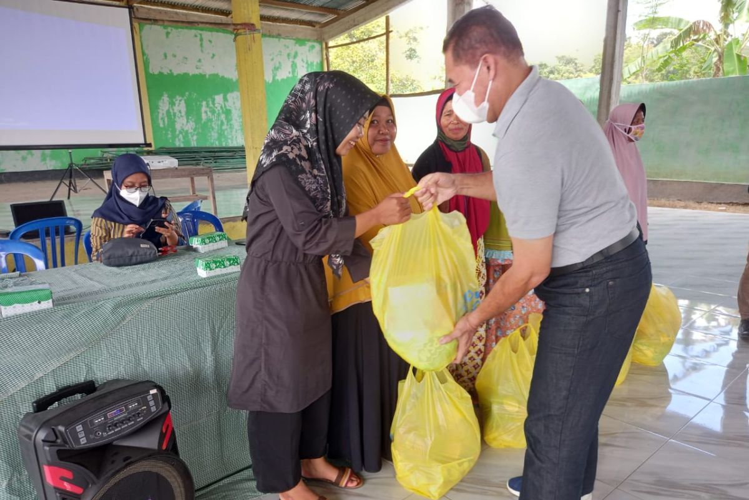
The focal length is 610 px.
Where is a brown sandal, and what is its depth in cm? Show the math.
Pixel: (340, 479)
Opposite edges: (302, 478), (363, 479)
Span in the image = sqrt((363 - 302)**2 + (479 - 478)**2) = 61 px
True span ~ 21.6 cm
Distance = focal length * true span / span in the image = 610 * 21.6 / 61 = 216.0 cm
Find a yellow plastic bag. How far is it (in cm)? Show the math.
Pixel: (423, 285)
Opposite edges: (417, 367), (429, 210)
Span in the image = sqrt((429 - 417)**2 + (367 - 210)**2) = 157 px
True span ~ 45.1 cm
Distance = focal length * true span / span in the image = 610 * 45.1 / 157 = 175.2 cm
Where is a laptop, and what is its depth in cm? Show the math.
Pixel: (38, 214)
Opposite edges: (12, 215), (67, 214)
Span in the image = sqrt((67 - 12)**2 + (215 - 214)**2) = 55 px
True span ~ 36.1 cm
Distance = focal length * true span / span in the image = 610 * 36.1 / 55 = 400.4 cm
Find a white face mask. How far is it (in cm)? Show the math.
Pixel: (469, 104)
Opposite edges: (467, 122), (480, 61)
Span in the image = sqrt((480 - 467)**2 + (122 - 61)**2) = 62 px
True span ~ 15.5 cm
Distance = focal length * true span / span in the image = 610 * 15.5 / 62 = 152.5 cm
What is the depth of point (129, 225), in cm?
256.2
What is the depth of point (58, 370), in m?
1.709
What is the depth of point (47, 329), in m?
1.705
